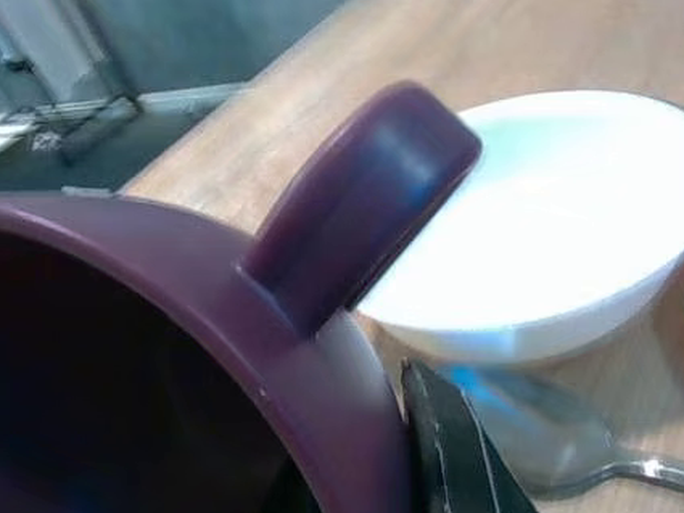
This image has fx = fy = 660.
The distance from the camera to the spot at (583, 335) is 0.207 m.
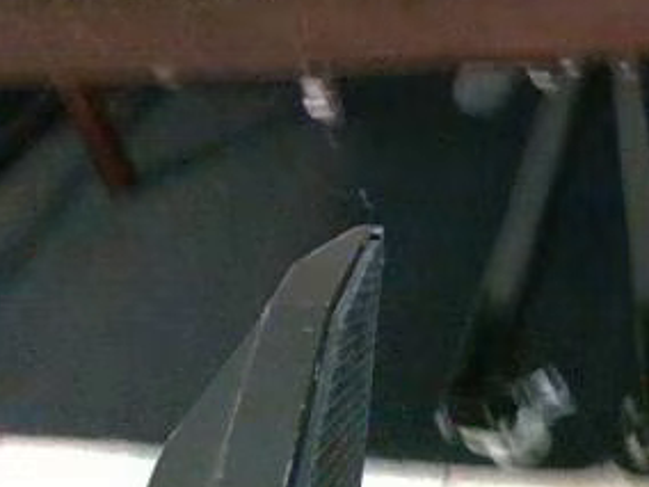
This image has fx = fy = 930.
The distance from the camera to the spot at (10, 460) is 1.174 m.
